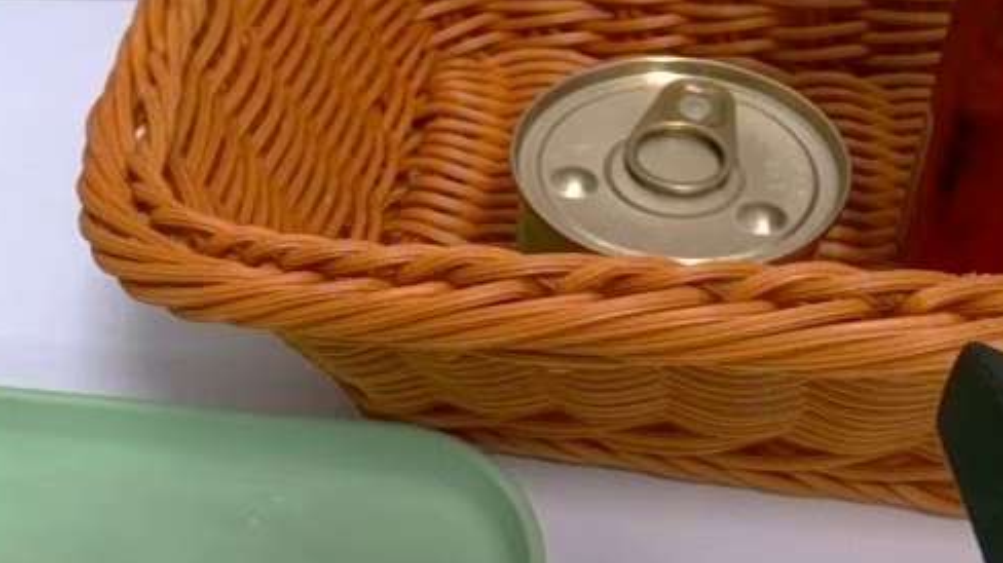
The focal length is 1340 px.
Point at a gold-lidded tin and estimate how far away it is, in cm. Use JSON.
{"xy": [681, 163], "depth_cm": 26.8}
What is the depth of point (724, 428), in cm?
25.2
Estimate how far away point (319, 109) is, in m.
0.297
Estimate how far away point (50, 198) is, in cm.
35.7
